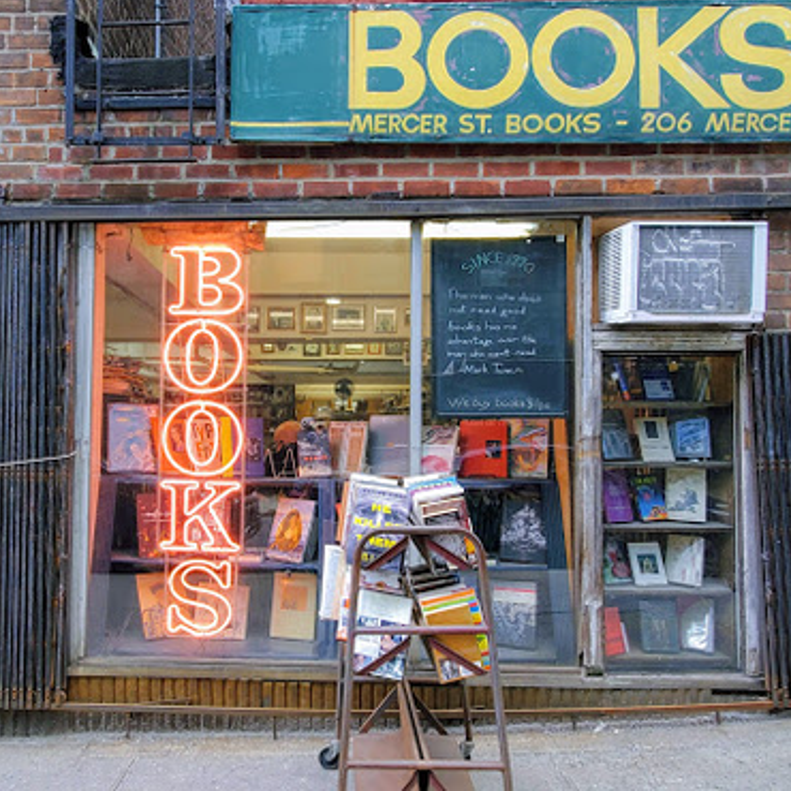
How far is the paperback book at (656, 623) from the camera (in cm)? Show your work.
Endpoints: (659, 599), (659, 653)
Real size ~ 31.7 cm
Size in pixels = 653 - 599 = 54 px
Focal length ~ 780 px
Distance = focal length * real size / size in pixels = 780 * 31.7 / 54 = 457.9 cm
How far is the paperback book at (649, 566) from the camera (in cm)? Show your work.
Endpoints: (647, 542), (647, 586)
Real size ~ 26.2 cm
Size in pixels = 586 - 542 = 44 px
Distance = focal length * real size / size in pixels = 780 * 26.2 / 44 = 464.5 cm
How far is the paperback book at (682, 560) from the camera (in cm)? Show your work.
Endpoints: (685, 535), (686, 586)
Real size ~ 30.2 cm
Size in pixels = sqrt((686 - 685)**2 + (586 - 535)**2) = 51 px
Distance = focal length * real size / size in pixels = 780 * 30.2 / 51 = 461.9 cm
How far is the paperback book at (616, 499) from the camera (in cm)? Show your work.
Endpoints: (615, 469), (620, 523)
Real size ~ 31.9 cm
Size in pixels = sqrt((620 - 615)**2 + (523 - 469)**2) = 54 px
Distance = focal length * real size / size in pixels = 780 * 31.9 / 54 = 460.8 cm
